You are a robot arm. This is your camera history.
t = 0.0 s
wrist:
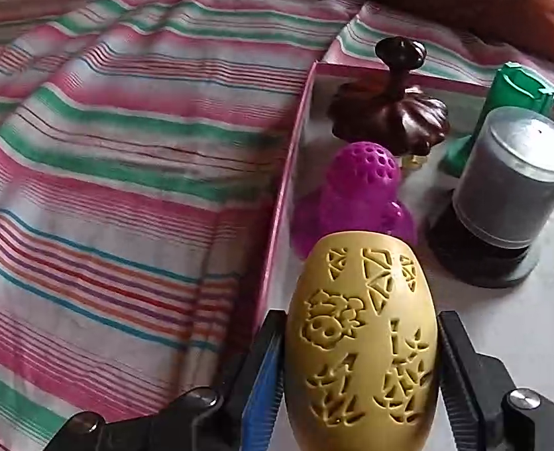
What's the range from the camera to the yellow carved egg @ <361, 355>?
8.9 centimeters
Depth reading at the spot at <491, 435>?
6.0 centimeters
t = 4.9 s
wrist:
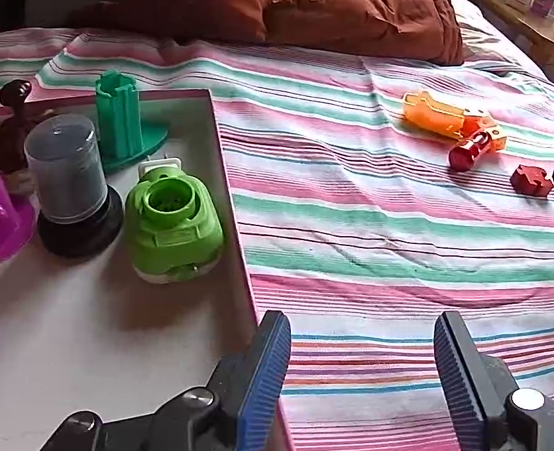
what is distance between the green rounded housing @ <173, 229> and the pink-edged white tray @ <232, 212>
3.5 centimeters
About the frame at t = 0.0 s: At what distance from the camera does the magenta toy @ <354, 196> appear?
15.3 centimeters
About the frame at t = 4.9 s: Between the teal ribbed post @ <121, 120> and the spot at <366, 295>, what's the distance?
19.2 centimeters
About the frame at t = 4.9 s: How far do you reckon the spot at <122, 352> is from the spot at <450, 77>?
48.5 centimeters
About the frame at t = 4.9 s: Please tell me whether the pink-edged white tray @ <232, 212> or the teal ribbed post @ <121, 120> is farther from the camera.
the teal ribbed post
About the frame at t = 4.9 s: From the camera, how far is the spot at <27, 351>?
17.7 centimeters
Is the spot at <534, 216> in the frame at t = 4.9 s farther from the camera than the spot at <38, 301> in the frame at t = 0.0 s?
yes
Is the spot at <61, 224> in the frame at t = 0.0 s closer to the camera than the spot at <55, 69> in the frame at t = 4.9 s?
yes
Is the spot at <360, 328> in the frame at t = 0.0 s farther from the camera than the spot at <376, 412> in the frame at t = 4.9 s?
no
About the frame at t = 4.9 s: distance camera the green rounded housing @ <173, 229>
19.8 centimeters
